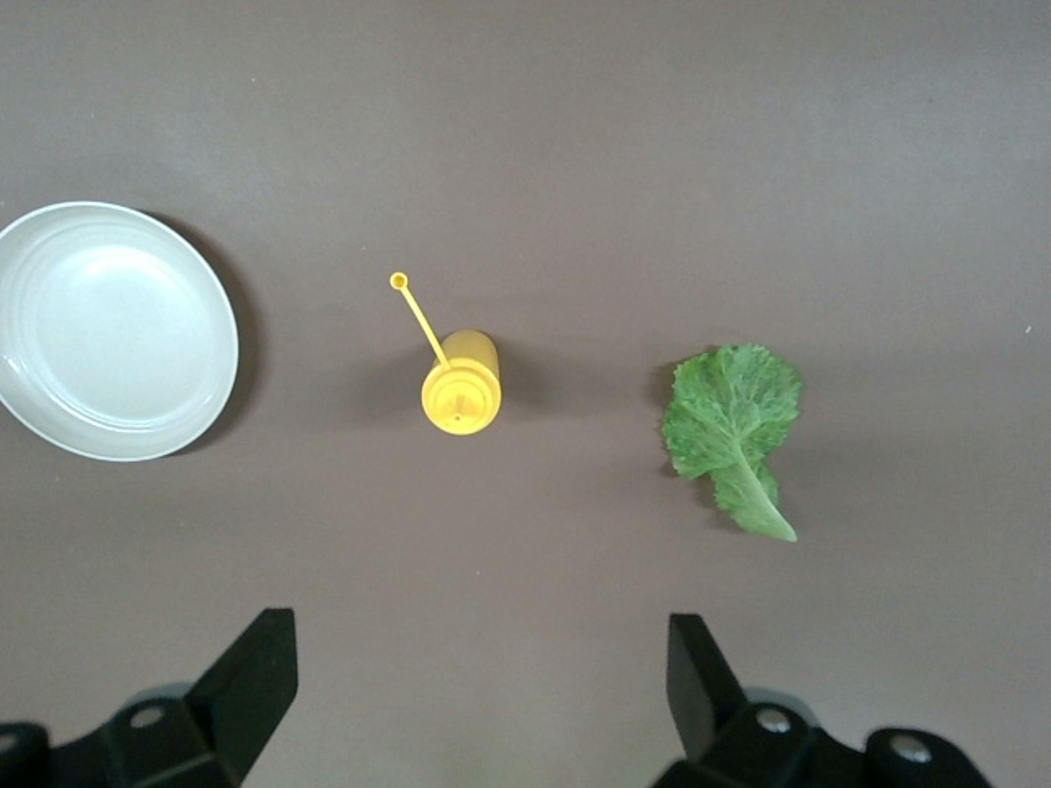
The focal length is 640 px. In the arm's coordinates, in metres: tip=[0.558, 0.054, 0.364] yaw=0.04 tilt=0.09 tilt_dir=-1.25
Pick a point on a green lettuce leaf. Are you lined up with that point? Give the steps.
Green lettuce leaf: pixel (731, 411)
Going straight down, the gripper lands at: (501, 379)
Gap right in the picture ≈ 0.186 m
Gap up in the picture ≈ -0.025 m
Picture right, in the arm's axes = (cos(yaw), sin(yaw)) = (cos(0.04), sin(0.04)) = (0.999, 0.040)
Picture up, in the arm's axes = (-sin(yaw), cos(yaw)) = (-0.040, 0.999)
Move = gap right · picture right + gap up · picture up = 0.186 · (0.999, 0.040) + (-0.025) · (-0.040, 0.999) = (0.187, -0.018) m
Goal = tip + move = (0.558, 0.054) + (0.187, -0.018) = (0.745, 0.036) m
Distance to move = √(0.187² + (-0.018)²) = 0.188 m
Lined up (within 0.02 m)? 0.188 ≥ 0.02, so no
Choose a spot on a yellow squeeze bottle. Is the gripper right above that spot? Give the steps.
Yellow squeeze bottle: pixel (462, 384)
Going straight down, the gripper lands at: (501, 379)
Gap right in the picture ≈ -0.020 m
Gap up in the picture ≈ 0.024 m
Picture right, in the arm's axes = (cos(yaw), sin(yaw)) = (cos(0.04), sin(0.04)) = (0.999, 0.040)
Picture up, in the arm's axes = (-sin(yaw), cos(yaw)) = (-0.040, 0.999)
Move = gap right · picture right + gap up · picture up = -0.020 · (0.999, 0.040) + 0.024 · (-0.040, 0.999) = (-0.021, 0.023) m
Goal = tip + move = (0.558, 0.054) + (-0.021, 0.023) = (0.537, 0.077) m
Distance to move = √((-0.021)² + 0.023²) = 0.031 m
Lined up (within 0.02 m)? 0.031 ≥ 0.02, so no
